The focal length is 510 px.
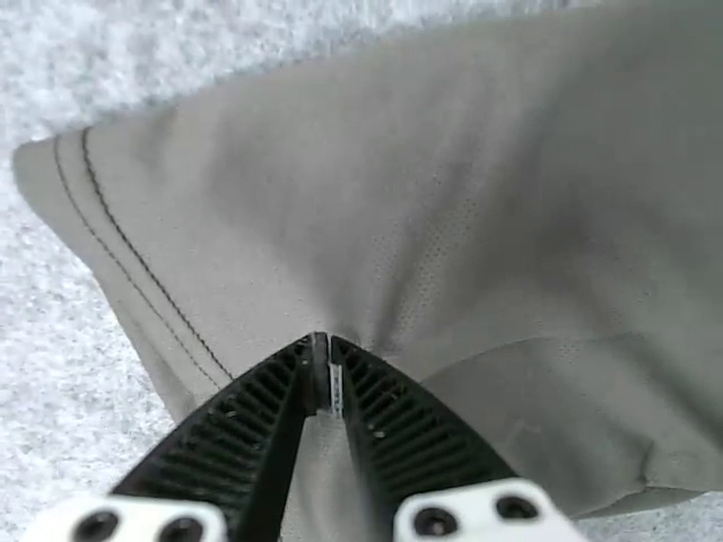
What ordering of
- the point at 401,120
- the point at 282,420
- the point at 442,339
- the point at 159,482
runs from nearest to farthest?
1. the point at 159,482
2. the point at 282,420
3. the point at 401,120
4. the point at 442,339

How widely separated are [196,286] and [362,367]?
0.06 metres

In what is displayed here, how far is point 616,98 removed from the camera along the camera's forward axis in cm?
13.5

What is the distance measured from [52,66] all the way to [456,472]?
0.422 ft

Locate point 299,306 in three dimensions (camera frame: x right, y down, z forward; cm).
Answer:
(-1.5, 1.3, 16.0)

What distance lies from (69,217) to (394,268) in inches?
3.74

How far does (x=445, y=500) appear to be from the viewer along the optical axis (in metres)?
0.09

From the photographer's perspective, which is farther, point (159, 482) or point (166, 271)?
point (166, 271)

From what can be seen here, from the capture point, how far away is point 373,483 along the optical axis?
9.5 centimetres

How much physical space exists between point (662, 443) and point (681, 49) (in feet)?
0.42

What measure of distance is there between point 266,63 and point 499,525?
109mm

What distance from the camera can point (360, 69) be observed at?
0.13m

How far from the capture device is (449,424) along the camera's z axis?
0.11 metres

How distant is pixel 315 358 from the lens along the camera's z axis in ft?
0.46

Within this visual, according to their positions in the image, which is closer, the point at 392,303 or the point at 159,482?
the point at 159,482

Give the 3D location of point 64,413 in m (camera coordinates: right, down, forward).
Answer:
(-0.095, 0.050, 0.173)

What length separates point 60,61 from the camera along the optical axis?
0.12 meters

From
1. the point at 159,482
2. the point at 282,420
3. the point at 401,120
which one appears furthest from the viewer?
the point at 401,120

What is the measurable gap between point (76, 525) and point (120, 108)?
9.6 centimetres

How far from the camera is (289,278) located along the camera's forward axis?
0.16 metres

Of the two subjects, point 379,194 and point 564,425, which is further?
point 564,425

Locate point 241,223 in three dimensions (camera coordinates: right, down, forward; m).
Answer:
(-0.031, -0.012, 0.148)

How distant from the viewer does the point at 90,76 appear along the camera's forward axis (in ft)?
0.41
